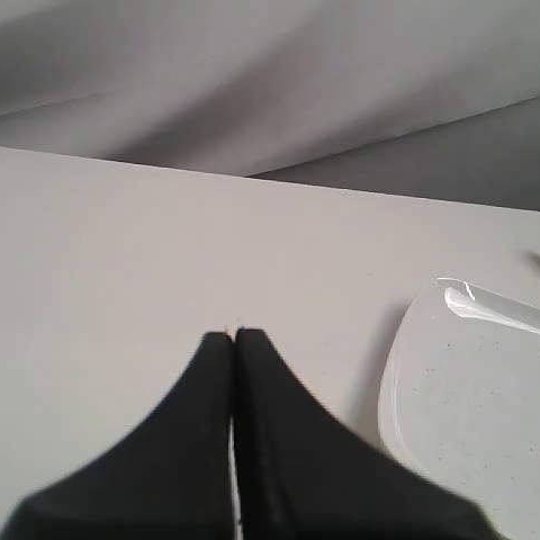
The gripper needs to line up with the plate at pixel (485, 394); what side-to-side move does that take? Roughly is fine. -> Looks like 0.17 metres to the right.
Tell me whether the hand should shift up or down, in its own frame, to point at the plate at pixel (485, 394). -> Move the gripper down.
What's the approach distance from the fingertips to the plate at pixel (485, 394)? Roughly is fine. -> That'd be 0.22 metres.
